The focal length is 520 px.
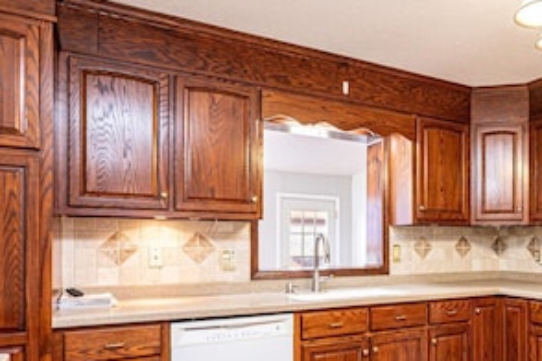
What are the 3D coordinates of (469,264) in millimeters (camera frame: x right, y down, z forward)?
(1578, 662, 3921)

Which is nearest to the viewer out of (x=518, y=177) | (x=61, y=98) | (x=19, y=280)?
(x=19, y=280)

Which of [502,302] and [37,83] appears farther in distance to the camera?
[502,302]

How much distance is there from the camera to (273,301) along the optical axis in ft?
9.30

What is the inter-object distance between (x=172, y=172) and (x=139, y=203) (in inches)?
9.1

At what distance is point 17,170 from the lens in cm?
237

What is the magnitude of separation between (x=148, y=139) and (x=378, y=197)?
1575mm

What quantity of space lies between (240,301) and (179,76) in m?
1.22

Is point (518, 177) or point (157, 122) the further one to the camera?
point (518, 177)

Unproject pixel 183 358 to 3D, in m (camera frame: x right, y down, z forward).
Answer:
(-0.39, 0.84, 2.53)

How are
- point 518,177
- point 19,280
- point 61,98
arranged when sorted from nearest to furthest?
point 19,280, point 61,98, point 518,177

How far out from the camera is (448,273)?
3828 millimetres

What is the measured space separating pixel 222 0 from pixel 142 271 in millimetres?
1471

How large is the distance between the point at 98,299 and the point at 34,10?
4.10 feet

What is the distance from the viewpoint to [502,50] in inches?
117

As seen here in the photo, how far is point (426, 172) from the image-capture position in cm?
351

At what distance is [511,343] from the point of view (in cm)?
309

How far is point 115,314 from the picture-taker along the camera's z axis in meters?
2.48

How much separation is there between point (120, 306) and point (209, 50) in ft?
4.61

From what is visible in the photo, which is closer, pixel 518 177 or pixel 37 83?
pixel 37 83

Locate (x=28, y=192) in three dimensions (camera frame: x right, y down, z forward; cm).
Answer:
(-92, 7, 237)

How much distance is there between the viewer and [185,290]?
312 cm

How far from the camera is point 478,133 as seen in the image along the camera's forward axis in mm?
3638
